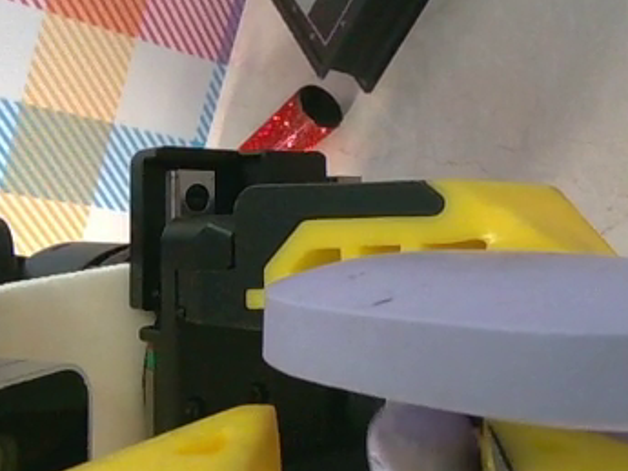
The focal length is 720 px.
please estimate depth for the spot at [273, 146]
(Unit: cm) A rough figure will do. Spell it out. fifty-three centimetres
Distance, the spot at [454, 106] to the spot at [273, 146]? (Unit: cm) A rough figure will do. Spell it out. fifteen centimetres
I'm trying to figure out if the spot at [355, 100] or the spot at [454, 106] is closer to the camera. Which? the spot at [454, 106]
Find the distance between the spot at [454, 391] and the camera. (Unit: cm) A rough figure will do. Spell it out. six centimetres
